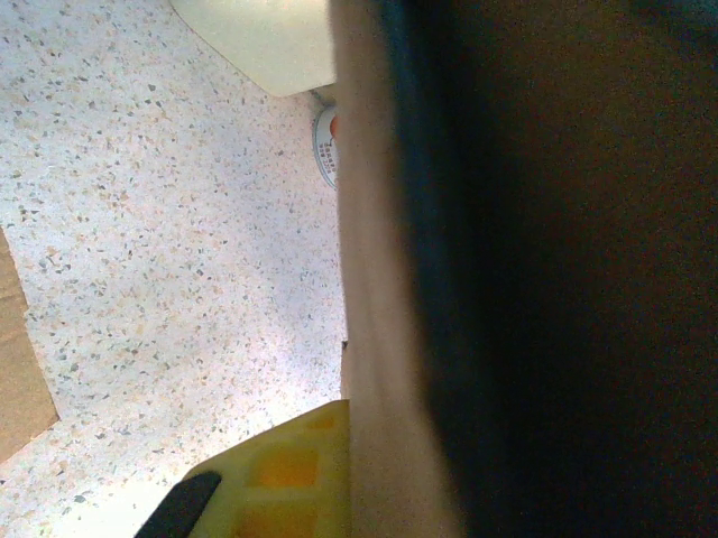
In this photo, of the spot at pixel 293,381 and the spot at pixel 39,481, the more distant one is the spot at pixel 293,381.
The camera sees the spot at pixel 123,132 at a depth of 22 centimetres.
The spot at pixel 238,279 lies at roughly 28 centimetres from the camera.
